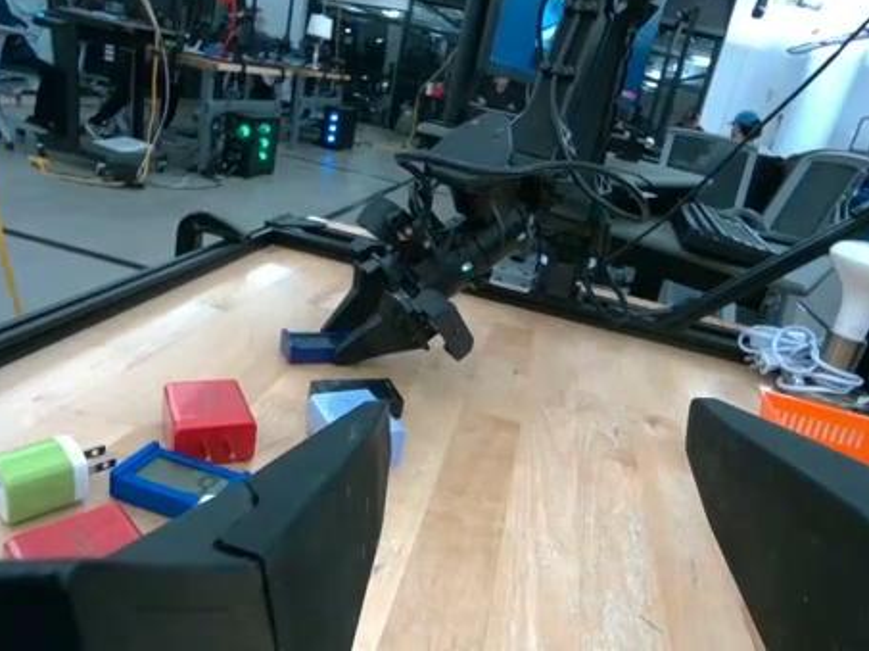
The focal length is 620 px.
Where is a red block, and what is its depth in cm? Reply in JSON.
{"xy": [208, 413], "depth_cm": 37.0}
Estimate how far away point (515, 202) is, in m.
0.52
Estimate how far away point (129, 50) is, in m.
3.60
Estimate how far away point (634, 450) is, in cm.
49.4
